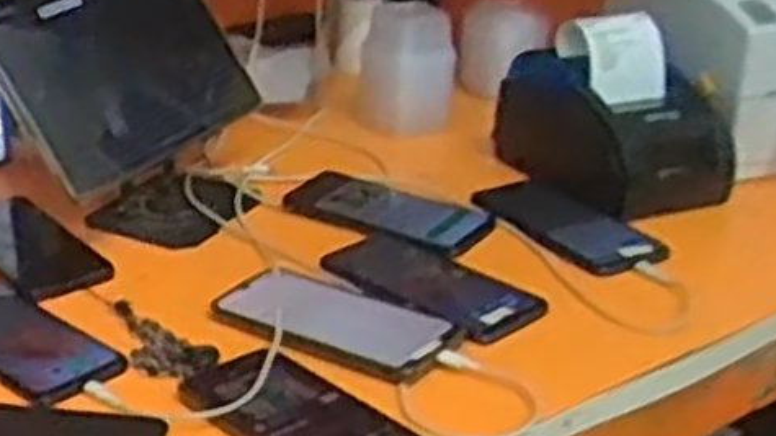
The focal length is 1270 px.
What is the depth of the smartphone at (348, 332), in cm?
87.8
